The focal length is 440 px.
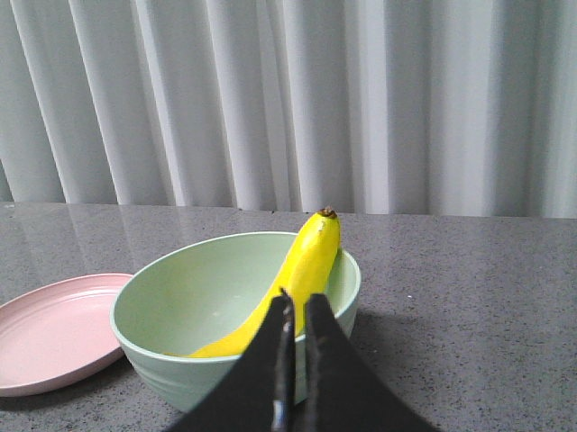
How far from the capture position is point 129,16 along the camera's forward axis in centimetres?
80.4

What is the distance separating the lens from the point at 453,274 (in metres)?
0.523

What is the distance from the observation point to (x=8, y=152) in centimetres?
98.3

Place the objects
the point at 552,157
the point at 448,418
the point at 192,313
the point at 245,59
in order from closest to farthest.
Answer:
the point at 448,418 < the point at 192,313 < the point at 552,157 < the point at 245,59

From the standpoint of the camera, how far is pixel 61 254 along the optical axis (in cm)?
71.9

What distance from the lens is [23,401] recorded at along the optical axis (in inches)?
15.46

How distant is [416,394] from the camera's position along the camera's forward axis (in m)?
0.354

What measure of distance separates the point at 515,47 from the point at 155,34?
574 millimetres

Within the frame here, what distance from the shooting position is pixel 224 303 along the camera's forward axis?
0.447 m

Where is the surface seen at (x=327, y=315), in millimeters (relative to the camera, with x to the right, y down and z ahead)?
(8, 24, 99)

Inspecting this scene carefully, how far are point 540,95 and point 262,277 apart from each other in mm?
485

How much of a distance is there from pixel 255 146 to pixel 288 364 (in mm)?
739

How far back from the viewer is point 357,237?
2.157ft

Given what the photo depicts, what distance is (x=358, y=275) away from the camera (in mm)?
347

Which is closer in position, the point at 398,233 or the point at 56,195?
the point at 398,233

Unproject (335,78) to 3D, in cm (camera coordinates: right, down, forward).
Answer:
(7.1, -20.8, 72.0)

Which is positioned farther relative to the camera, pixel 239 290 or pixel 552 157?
pixel 552 157

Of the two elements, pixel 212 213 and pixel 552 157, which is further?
pixel 212 213

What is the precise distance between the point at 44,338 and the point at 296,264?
29.9cm

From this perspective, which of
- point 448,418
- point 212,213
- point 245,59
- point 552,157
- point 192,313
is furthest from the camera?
point 212,213

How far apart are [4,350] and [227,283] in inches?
9.63

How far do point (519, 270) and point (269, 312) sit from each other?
1.646 feet

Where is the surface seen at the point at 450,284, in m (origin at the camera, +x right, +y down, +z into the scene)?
(0.180, 0.089, 0.505)
